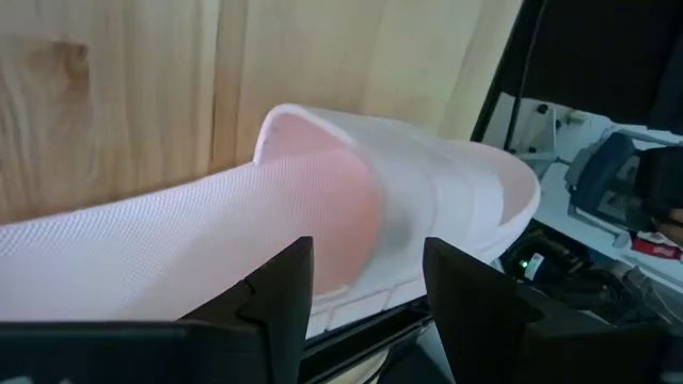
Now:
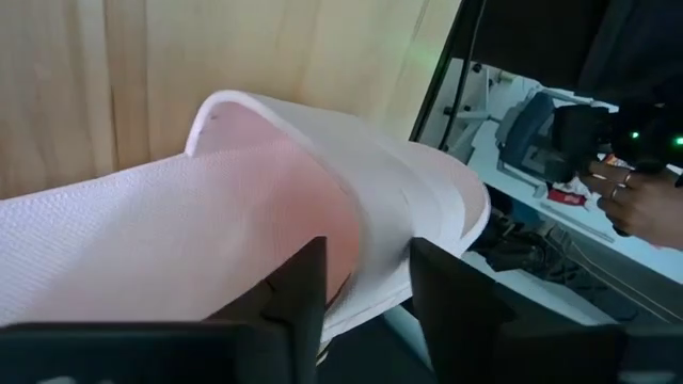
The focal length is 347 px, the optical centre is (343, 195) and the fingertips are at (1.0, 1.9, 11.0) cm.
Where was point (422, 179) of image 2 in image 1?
[459, 167]
